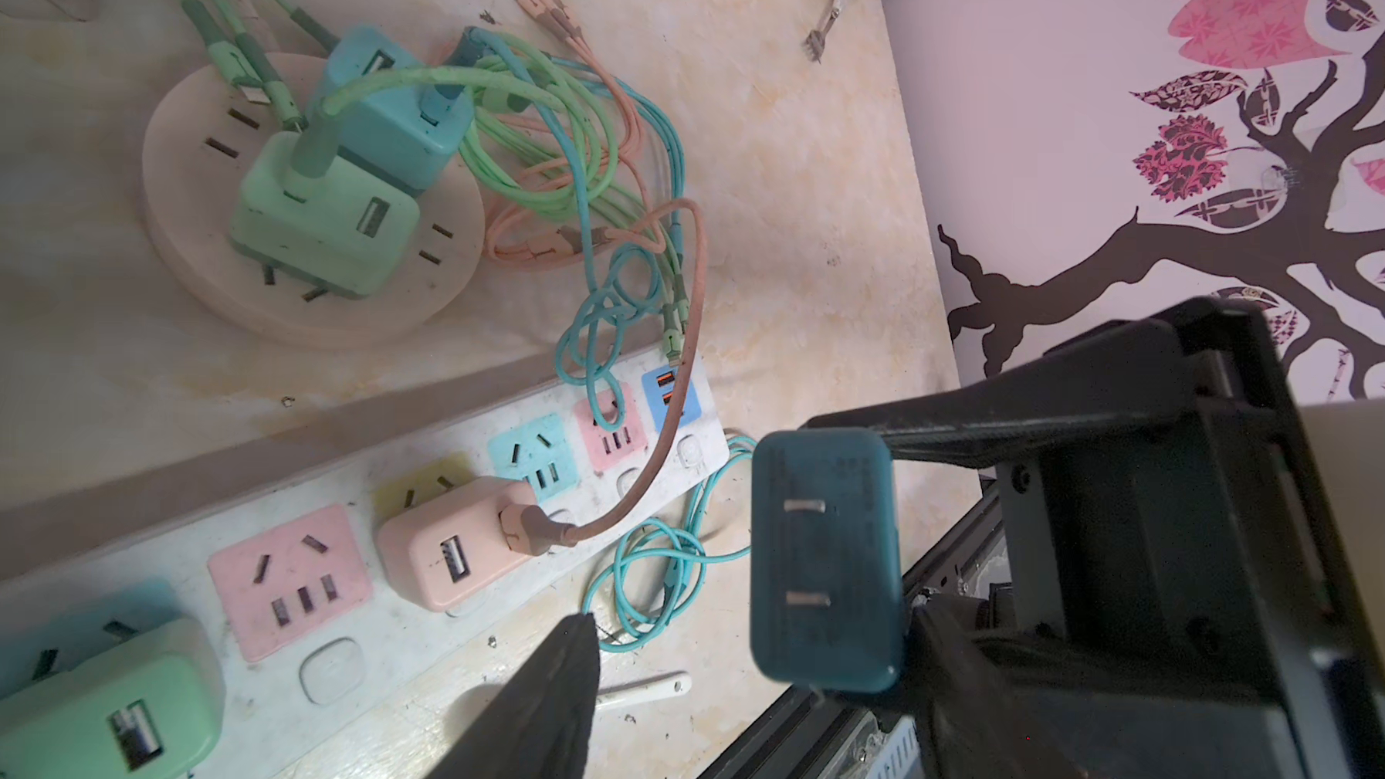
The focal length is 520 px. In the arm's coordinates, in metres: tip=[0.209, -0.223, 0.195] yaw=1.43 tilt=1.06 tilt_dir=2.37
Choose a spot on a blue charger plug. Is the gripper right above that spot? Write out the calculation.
Blue charger plug: at (827, 556)
Going straight down, the gripper lands at: (745, 645)
Error right in the picture ~ 0.004 m
Error up in the picture ~ 0.015 m
Picture right, in the arm's axes = (cos(yaw), sin(yaw)) = (cos(1.43), sin(1.43)) = (0.140, 0.990)
Picture up, in the arm's axes = (-sin(yaw), cos(yaw)) = (-0.990, 0.140)
Move = error right * picture right + error up * picture up = 0.004 * (0.140, 0.990) + 0.015 * (-0.990, 0.140) = (-0.014, 0.006) m
New position = tip + move = (0.209, -0.223) + (-0.014, 0.006) = (0.195, -0.217) m
Length of the move = sqrt((-0.014)**2 + 0.006**2) = 0.015 m
Lined up (within 0.02 m)? 0.015 < 0.02, so yes
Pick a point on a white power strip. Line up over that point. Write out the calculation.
White power strip: at (256, 691)
Going straight down, the gripper lands at: (745, 645)
Error right in the picture ~ -0.048 m
Error up in the picture ~ -0.024 m
Picture right, in the arm's axes = (cos(yaw), sin(yaw)) = (cos(1.43), sin(1.43)) = (0.140, 0.990)
Picture up, in the arm's axes = (-sin(yaw), cos(yaw)) = (-0.990, 0.140)
Move = error right * picture right + error up * picture up = -0.048 * (0.140, 0.990) + (-0.024) * (-0.990, 0.140) = (0.017, -0.051) m
New position = tip + move = (0.209, -0.223) + (0.017, -0.051) = (0.226, -0.274) m
Length of the move = sqrt(0.017**2 + (-0.051)**2) = 0.054 m
Lined up before moving (within 0.02 m)? 0.054 >= 0.02, so no
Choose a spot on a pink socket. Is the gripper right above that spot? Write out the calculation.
Pink socket: at (287, 583)
Going straight down, the gripper lands at: (745, 645)
Error right in the picture ~ -0.047 m
Error up in the picture ~ 0.004 m
Picture right, in the arm's axes = (cos(yaw), sin(yaw)) = (cos(1.43), sin(1.43)) = (0.140, 0.990)
Picture up, in the arm's axes = (-sin(yaw), cos(yaw)) = (-0.990, 0.140)
Move = error right * picture right + error up * picture up = -0.047 * (0.140, 0.990) + 0.004 * (-0.990, 0.140) = (-0.011, -0.046) m
New position = tip + move = (0.209, -0.223) + (-0.011, -0.046) = (0.198, -0.269) m
Length of the move = sqrt((-0.011)**2 + (-0.046)**2) = 0.047 m
Lined up (within 0.02 m)? 0.047 >= 0.02, so no
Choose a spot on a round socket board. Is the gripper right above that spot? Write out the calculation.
Round socket board: at (202, 147)
Going straight down, the gripper lands at: (745, 645)
Error right in the picture ~ -0.095 m
Error up in the picture ~ 0.130 m
Picture right, in the arm's axes = (cos(yaw), sin(yaw)) = (cos(1.43), sin(1.43)) = (0.140, 0.990)
Picture up, in the arm's axes = (-sin(yaw), cos(yaw)) = (-0.990, 0.140)
Move = error right * picture right + error up * picture up = -0.095 * (0.140, 0.990) + 0.130 * (-0.990, 0.140) = (-0.142, -0.076) m
New position = tip + move = (0.209, -0.223) + (-0.142, -0.076) = (0.067, -0.299) m
Length of the move = sqrt((-0.142)**2 + (-0.076)**2) = 0.161 m
Lined up (within 0.02 m)? 0.161 >= 0.02, so no
